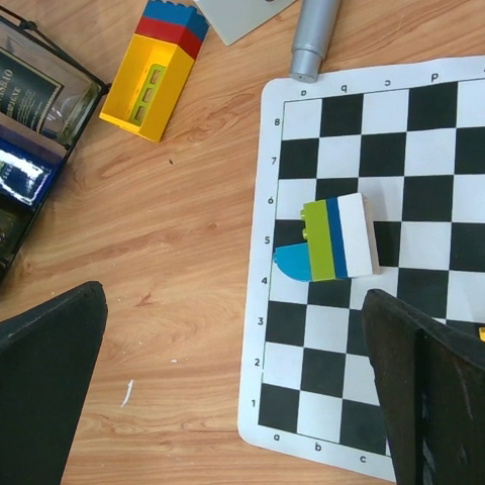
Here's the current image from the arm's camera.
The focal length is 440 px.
Forward gap along the tool axis between gripper tips and the yellow toy brick at 157,65? A rough figure will do.

approximately 37 cm

How far should you strafe to line up with the black label at 5,83? A rough figure will do.

24 cm to the left

In the direction the gripper is pointing, how far off is the black label at 5,83? A rough figure will do.

approximately 31 cm

Is the yellow toy brick at 157,65 further left than the gripper is? (yes/no)

yes

